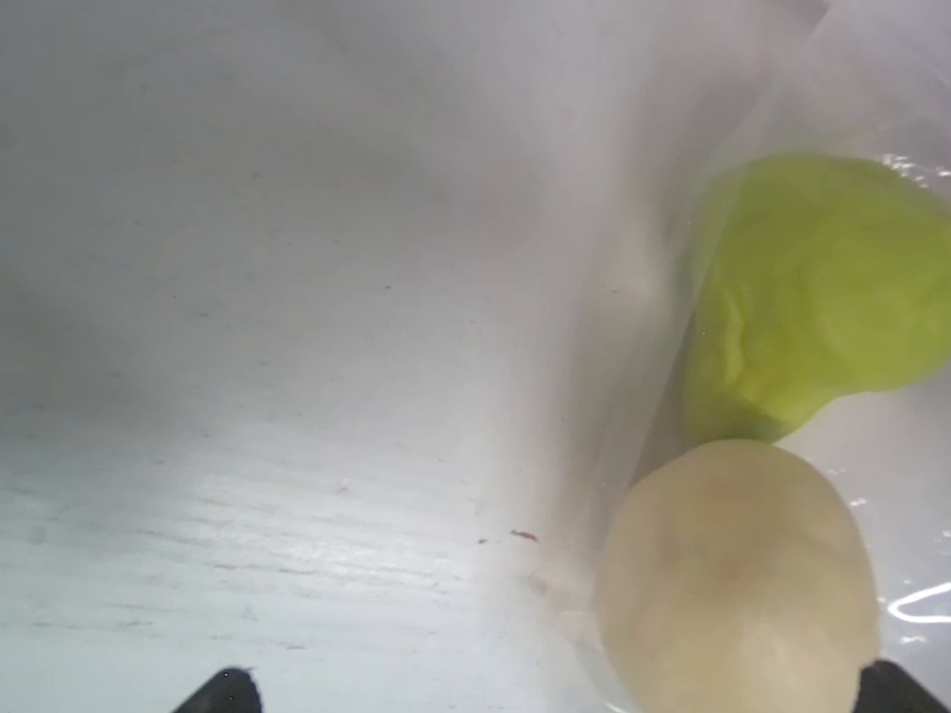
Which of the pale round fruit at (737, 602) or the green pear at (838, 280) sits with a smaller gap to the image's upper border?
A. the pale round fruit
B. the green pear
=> B. the green pear
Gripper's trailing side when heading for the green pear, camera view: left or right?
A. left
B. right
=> A. left
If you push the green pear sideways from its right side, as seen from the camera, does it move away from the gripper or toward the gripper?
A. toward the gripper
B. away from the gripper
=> A. toward the gripper
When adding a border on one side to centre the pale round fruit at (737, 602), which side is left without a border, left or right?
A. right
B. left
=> B. left
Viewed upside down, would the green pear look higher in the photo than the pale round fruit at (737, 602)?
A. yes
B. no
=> B. no
